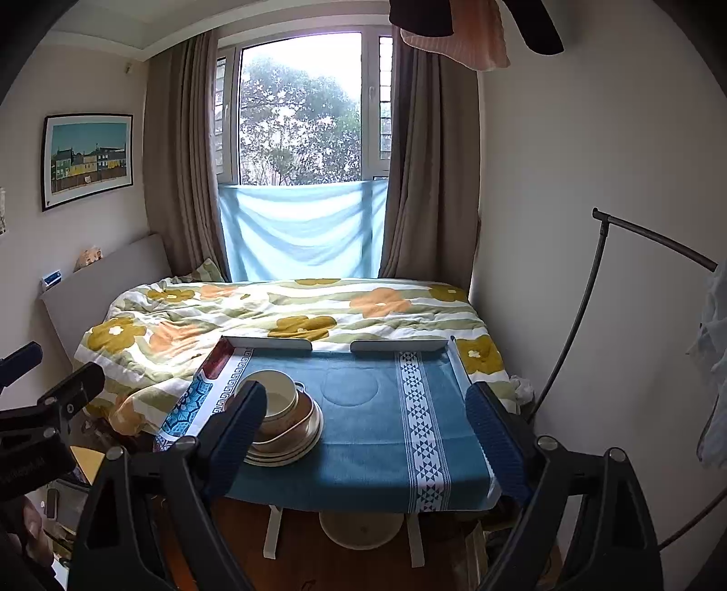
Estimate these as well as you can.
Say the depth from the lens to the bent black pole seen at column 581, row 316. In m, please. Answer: 0.499
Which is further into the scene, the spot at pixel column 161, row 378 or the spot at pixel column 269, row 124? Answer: spot at pixel column 269, row 124
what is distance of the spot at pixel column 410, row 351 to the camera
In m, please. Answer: 0.744
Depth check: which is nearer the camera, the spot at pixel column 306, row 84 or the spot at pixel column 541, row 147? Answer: spot at pixel column 541, row 147
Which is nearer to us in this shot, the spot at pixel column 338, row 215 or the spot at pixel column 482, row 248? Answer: spot at pixel column 482, row 248
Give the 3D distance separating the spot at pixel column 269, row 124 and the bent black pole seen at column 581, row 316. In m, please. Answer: 1.981
